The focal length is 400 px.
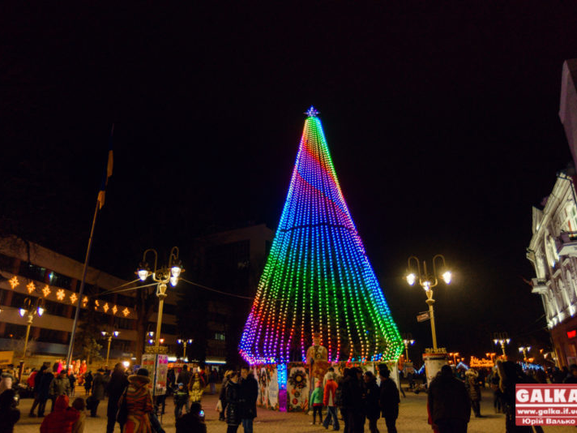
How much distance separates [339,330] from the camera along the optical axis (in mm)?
16606

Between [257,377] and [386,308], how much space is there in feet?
20.3

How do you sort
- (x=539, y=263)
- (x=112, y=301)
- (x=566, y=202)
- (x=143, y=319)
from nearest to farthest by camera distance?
1. (x=566, y=202)
2. (x=143, y=319)
3. (x=539, y=263)
4. (x=112, y=301)

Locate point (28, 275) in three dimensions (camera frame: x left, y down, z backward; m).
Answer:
(21.61, 4.89, -32.35)

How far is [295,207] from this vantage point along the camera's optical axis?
17361 mm

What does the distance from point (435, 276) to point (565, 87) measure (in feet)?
25.2

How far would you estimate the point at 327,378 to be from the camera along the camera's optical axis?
36.6 ft

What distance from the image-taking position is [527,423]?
5207 millimetres

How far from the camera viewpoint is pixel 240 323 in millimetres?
41021

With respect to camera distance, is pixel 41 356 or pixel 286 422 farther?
pixel 41 356

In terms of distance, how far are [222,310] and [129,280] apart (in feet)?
64.5

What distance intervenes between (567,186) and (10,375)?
25.6 meters

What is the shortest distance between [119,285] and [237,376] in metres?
40.9

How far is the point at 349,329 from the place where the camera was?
16.2 metres

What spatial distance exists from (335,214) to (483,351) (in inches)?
1516

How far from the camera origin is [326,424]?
10779 millimetres

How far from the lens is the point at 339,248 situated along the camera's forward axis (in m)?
16.6

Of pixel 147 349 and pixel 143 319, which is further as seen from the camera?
pixel 143 319

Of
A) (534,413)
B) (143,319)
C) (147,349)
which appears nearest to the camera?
(534,413)

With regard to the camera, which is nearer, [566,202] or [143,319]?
[566,202]

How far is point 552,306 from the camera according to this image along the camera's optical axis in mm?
32116

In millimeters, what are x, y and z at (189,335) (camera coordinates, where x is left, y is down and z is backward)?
(10168, 12148, -40298)

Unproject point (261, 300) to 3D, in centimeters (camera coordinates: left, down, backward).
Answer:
(119, 366, -1728)
